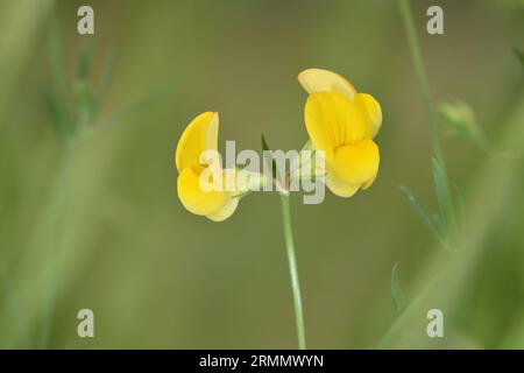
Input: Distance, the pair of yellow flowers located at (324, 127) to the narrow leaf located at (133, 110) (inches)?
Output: Approximately 2.4 in.
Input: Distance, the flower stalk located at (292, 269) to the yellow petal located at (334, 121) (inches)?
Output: Approximately 0.9 in.
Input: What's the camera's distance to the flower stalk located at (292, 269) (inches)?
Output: Approximately 5.8 in.
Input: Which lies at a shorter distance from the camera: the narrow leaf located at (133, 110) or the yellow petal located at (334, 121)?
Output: The yellow petal.
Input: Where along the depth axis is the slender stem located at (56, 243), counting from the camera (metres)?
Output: Approximately 0.219 m.
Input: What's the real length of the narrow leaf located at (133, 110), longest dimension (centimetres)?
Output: Approximately 1.3 cm.
